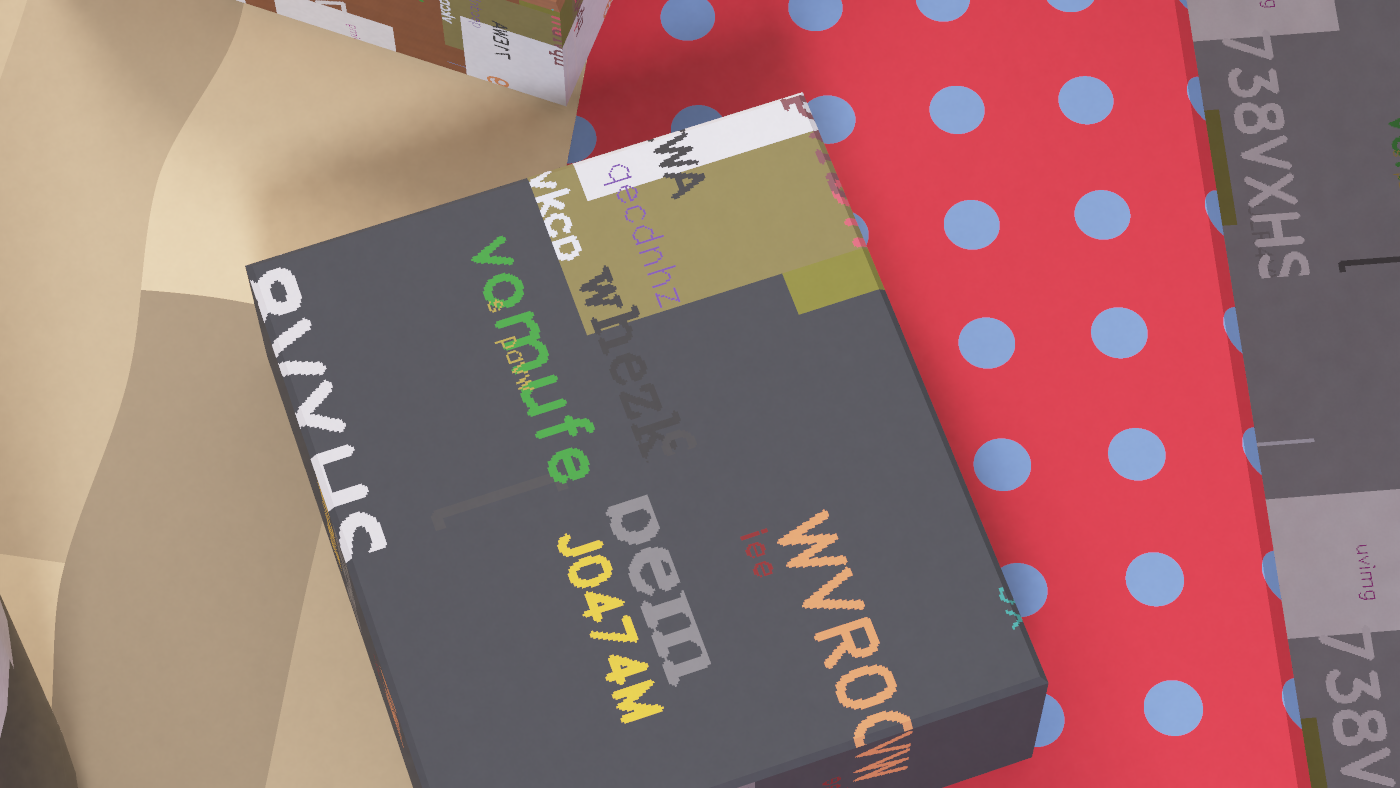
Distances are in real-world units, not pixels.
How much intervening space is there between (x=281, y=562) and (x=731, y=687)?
0.067m

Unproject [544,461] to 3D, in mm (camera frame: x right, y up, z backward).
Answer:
(-18, -8, -453)

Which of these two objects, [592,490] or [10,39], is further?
[10,39]

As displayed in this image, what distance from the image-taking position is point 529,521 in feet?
1.475

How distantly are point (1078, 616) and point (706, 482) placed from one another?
5.3 centimetres

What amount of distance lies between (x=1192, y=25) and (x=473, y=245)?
3.330 ft

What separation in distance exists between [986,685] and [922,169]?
8.6cm

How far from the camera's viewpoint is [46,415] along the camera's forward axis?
485 millimetres

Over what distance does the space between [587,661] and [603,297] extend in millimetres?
47

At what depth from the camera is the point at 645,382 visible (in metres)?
0.457

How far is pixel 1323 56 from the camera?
1.444 m

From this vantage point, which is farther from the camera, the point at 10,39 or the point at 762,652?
the point at 10,39

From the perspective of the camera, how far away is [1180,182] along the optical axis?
19.65 inches

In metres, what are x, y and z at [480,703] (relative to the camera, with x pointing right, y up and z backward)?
(-0.025, -0.035, -0.440)

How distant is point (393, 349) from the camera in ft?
1.506

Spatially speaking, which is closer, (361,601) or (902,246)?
(361,601)

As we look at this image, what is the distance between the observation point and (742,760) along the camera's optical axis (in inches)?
17.22

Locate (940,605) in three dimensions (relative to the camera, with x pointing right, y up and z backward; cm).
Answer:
(2.8, -2.4, -44.5)

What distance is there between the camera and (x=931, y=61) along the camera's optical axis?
507mm

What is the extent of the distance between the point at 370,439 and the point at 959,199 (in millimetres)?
90

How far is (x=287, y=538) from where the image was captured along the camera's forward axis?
478mm
